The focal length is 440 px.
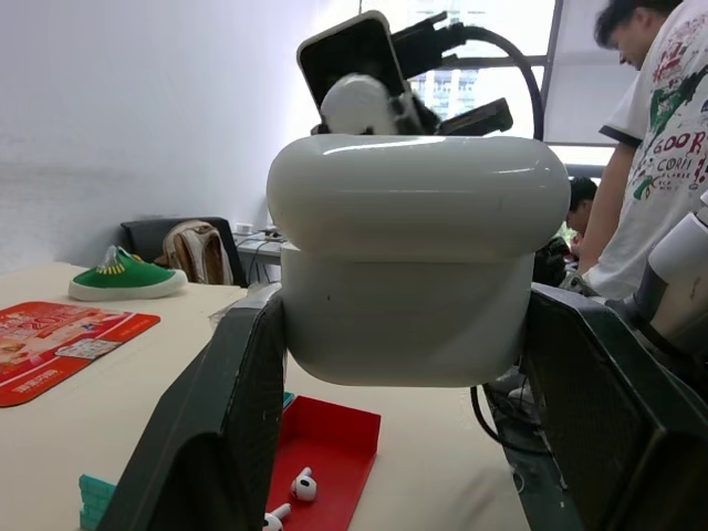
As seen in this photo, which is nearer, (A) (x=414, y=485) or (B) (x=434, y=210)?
(B) (x=434, y=210)

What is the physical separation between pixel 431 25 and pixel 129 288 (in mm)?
665

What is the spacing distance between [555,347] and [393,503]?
0.876ft

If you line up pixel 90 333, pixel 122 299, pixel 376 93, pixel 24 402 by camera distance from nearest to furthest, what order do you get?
pixel 376 93, pixel 24 402, pixel 90 333, pixel 122 299

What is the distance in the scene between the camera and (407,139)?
7.4 centimetres

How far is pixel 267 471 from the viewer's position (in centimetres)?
7.5

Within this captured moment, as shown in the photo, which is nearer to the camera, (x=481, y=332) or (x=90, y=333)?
(x=481, y=332)

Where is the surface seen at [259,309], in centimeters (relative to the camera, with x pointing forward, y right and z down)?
(8.6, -1.7, 0.8)

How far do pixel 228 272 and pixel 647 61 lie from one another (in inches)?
43.99

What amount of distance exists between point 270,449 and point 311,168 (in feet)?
0.165

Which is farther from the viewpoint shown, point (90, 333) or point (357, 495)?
point (90, 333)

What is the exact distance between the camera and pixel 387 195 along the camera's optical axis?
0.072m

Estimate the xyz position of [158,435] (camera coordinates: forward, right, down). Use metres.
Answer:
(0.060, -0.026, 0.023)

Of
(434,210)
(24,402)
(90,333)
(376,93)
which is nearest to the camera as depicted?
(434,210)

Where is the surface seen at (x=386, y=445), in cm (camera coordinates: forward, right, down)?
(36.8, 3.4, 15.0)

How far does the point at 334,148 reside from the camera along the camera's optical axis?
0.074 meters

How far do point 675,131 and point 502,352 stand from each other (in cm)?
95.1

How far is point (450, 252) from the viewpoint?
0.078m

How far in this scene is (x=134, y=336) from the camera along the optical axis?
1.827 feet

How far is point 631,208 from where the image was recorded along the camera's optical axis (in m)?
0.868

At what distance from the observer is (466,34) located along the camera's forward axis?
0.683 ft

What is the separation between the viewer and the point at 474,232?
74mm

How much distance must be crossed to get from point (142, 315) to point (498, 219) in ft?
2.149
